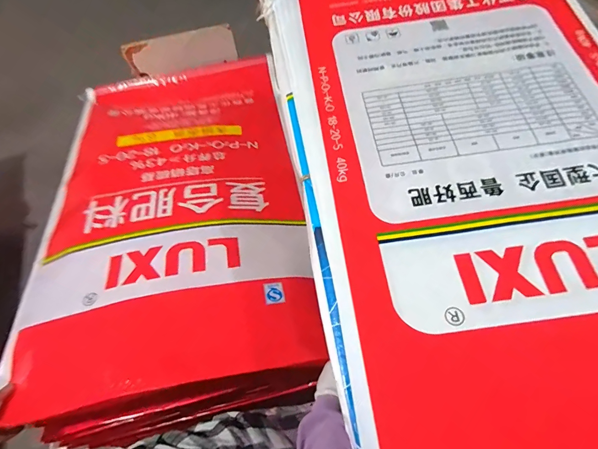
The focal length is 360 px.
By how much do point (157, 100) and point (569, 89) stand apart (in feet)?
3.08

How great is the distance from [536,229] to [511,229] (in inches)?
1.25

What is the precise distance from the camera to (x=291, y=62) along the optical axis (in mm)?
671

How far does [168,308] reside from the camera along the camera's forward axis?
0.57 meters

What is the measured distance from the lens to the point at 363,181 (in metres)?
0.54

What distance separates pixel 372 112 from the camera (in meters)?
0.60

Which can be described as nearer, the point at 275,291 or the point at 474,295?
the point at 474,295

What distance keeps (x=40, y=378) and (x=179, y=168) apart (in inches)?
17.42

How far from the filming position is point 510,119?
1.863 feet

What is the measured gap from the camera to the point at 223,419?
0.52 meters

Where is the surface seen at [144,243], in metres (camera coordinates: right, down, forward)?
(-0.279, 0.034, 0.654)

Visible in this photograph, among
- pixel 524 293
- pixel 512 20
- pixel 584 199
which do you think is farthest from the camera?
pixel 512 20

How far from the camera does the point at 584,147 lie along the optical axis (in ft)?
1.74

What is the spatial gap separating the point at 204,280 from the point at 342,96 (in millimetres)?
395

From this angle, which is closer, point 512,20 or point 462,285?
point 462,285

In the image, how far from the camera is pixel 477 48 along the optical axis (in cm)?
64.7

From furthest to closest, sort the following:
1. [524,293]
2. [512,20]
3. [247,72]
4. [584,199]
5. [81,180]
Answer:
1. [247,72]
2. [81,180]
3. [512,20]
4. [584,199]
5. [524,293]

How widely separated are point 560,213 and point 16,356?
832mm

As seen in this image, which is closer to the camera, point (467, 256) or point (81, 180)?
point (467, 256)

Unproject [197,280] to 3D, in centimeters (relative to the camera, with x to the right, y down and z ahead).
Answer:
(-16.9, 9.4, 60.1)

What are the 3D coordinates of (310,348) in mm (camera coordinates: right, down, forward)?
(18, 189, 547)

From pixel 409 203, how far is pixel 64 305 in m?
0.57

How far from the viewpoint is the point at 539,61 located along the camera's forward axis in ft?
2.03
